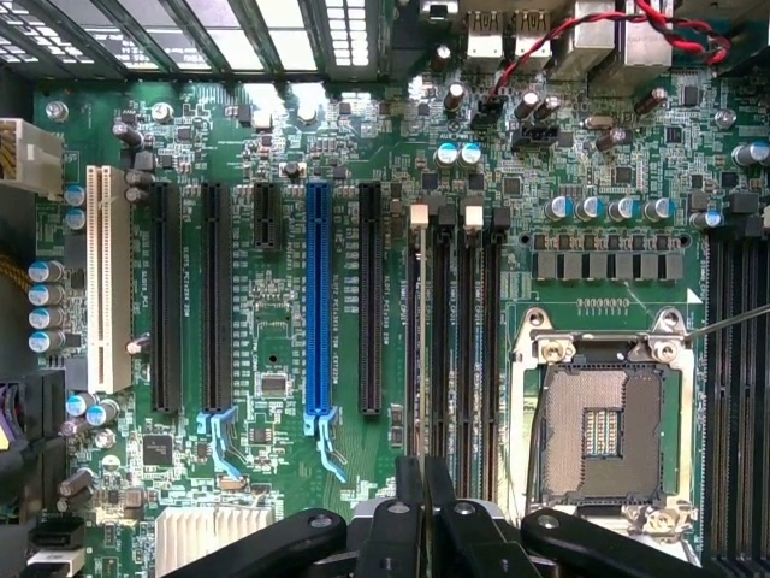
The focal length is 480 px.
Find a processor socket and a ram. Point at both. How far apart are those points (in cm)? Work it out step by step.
Processor socket: pixel (602, 434), depth ~ 19.4 cm
Ram: pixel (418, 349), depth ~ 19.3 cm
Difference across the image ~ 8.4 cm
Depth difference = 19.4 - 19.3 = 0.1 cm
Distance = sqrt(difference across the image**2 + depth difference**2) = sqrt(8.4**2 + 0.1**2) = 8.4 cm
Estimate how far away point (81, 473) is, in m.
0.189
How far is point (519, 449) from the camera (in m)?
0.194
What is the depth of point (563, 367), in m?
0.193
